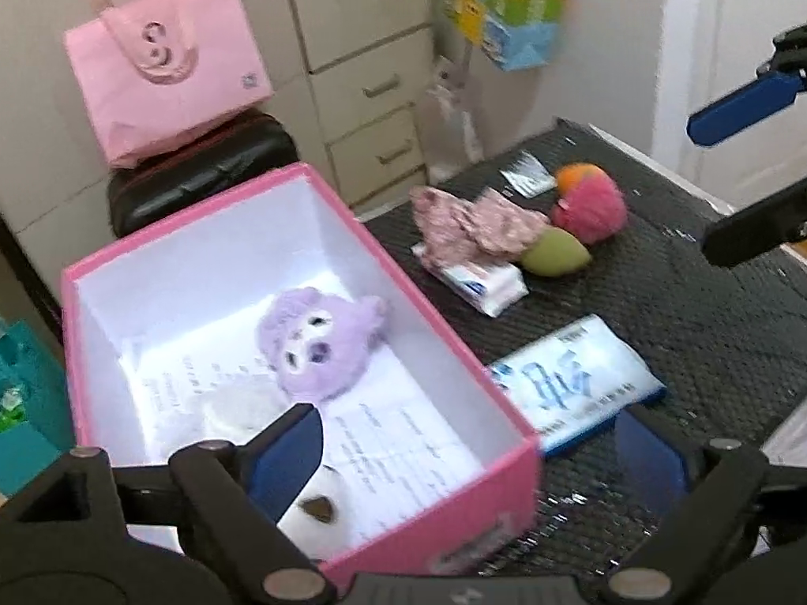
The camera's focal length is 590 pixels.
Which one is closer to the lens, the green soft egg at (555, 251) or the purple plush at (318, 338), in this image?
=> The purple plush
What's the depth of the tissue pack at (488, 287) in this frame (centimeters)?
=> 44.9 centimeters
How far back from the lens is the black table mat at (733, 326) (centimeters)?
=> 42.2 centimeters
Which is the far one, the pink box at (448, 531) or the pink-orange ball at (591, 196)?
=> The pink-orange ball
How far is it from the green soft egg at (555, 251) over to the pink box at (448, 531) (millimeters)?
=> 261 millimeters
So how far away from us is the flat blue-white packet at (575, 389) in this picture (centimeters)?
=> 38.1 centimeters
